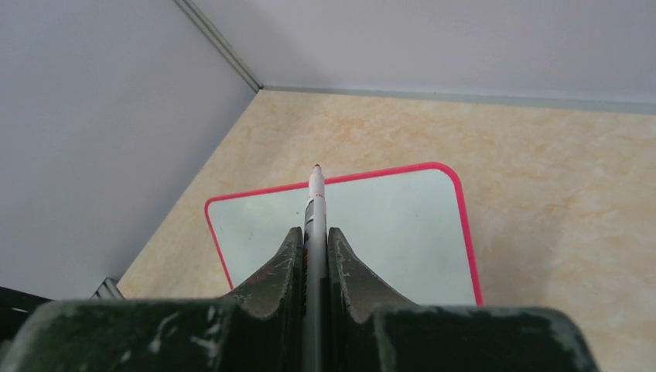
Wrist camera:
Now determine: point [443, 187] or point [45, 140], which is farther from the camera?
Point [45, 140] lies farther out.
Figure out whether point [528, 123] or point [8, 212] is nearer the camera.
Point [528, 123] is closest.
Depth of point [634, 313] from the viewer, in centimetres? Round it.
That's 36cm.
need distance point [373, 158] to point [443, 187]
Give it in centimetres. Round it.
Estimated: 37cm.
